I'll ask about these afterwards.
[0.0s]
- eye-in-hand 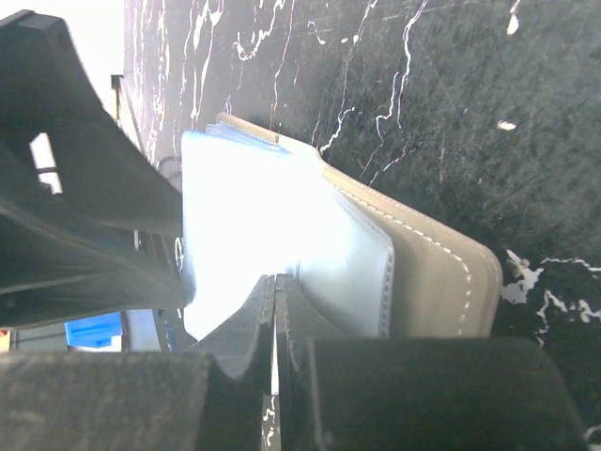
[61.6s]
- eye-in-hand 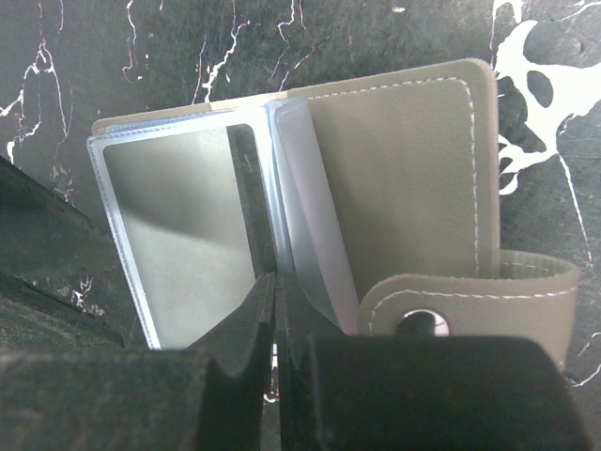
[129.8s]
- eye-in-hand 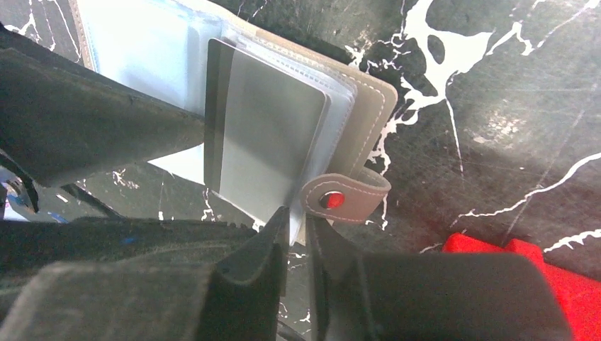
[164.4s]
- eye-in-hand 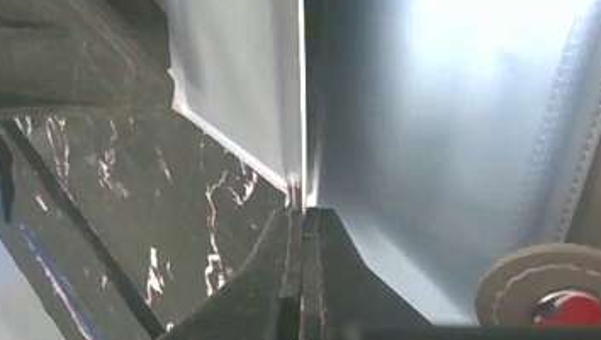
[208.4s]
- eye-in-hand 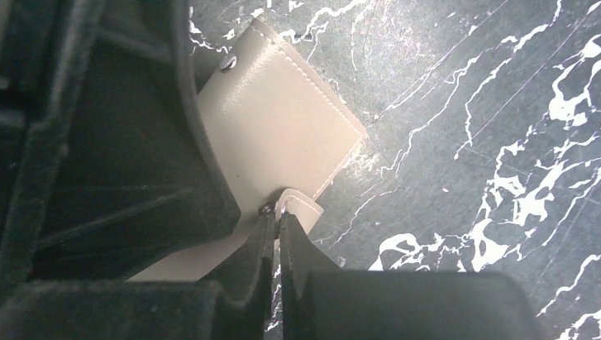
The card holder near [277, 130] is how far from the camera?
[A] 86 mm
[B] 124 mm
[B] 124 mm

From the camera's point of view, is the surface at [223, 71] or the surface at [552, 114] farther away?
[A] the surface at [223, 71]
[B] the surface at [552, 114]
[B] the surface at [552, 114]

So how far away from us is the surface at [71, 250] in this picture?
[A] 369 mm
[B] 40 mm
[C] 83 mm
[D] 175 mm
[C] 83 mm

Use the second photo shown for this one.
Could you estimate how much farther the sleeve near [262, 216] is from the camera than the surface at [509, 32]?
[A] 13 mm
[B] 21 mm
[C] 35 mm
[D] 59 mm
[C] 35 mm

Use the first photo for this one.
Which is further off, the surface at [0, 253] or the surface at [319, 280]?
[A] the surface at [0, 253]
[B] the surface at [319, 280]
[A] the surface at [0, 253]

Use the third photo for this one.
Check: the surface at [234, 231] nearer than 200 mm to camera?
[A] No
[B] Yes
[B] Yes

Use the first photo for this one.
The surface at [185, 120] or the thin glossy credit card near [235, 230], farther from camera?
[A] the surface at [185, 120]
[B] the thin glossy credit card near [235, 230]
[A] the surface at [185, 120]

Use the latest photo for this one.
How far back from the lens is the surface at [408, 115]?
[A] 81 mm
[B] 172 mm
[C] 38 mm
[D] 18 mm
[B] 172 mm

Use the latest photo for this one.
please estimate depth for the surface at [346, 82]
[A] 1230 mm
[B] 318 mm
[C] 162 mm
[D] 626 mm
[C] 162 mm

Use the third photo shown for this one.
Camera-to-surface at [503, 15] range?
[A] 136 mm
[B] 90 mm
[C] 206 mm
[B] 90 mm

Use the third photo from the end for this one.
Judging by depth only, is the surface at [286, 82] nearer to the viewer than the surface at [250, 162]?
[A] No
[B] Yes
[B] Yes

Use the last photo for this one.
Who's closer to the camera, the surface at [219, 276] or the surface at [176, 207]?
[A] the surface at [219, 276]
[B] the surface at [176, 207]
[A] the surface at [219, 276]

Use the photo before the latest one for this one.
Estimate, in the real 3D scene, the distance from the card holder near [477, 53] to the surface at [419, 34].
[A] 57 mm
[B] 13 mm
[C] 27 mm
[B] 13 mm

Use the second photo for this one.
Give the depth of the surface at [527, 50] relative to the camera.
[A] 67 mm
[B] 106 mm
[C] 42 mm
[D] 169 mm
[B] 106 mm

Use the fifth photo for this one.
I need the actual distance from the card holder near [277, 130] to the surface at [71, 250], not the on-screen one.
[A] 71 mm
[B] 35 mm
[A] 71 mm

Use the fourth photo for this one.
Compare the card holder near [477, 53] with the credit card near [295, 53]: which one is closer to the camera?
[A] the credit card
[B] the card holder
[B] the card holder

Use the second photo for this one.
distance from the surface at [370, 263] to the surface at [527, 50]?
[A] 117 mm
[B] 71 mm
[B] 71 mm

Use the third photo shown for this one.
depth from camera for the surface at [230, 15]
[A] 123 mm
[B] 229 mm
[A] 123 mm

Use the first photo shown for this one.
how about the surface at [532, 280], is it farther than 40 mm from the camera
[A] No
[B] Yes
[B] Yes

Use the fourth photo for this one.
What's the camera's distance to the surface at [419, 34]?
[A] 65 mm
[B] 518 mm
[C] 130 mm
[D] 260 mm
[C] 130 mm

